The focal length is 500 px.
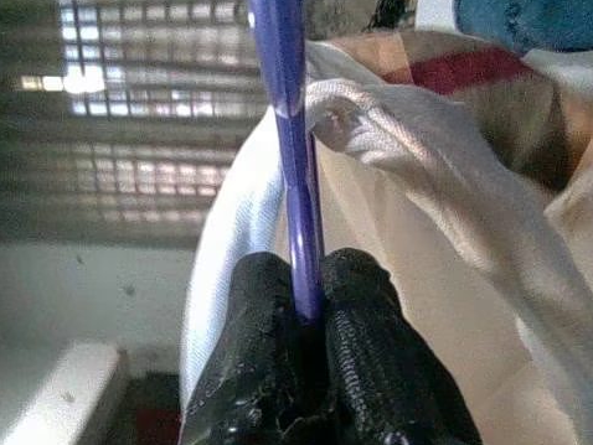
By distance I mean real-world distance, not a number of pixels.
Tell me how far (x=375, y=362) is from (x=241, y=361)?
1.7 cm

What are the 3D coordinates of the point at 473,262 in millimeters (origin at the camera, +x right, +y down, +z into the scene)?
(38, 9, 110)

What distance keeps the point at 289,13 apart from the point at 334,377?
5.0cm

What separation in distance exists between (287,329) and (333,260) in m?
0.021

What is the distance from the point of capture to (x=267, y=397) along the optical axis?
59 millimetres

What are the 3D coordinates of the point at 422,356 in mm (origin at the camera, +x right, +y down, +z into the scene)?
(17, 18, 66)

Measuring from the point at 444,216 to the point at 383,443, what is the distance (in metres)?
0.063

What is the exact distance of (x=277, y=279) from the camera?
8.3cm

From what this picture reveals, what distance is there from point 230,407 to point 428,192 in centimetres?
6.6

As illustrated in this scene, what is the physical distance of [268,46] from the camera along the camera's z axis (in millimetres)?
72

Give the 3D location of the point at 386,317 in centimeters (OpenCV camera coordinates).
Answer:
(1.3, 1.4, 7.2)

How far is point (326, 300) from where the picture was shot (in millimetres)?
79

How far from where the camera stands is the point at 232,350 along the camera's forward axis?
2.60 inches

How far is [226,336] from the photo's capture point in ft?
0.232

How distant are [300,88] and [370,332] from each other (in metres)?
0.037

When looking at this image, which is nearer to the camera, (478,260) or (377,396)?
(377,396)

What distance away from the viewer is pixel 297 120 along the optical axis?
0.076 m

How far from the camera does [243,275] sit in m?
0.087

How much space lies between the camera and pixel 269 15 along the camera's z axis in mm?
69
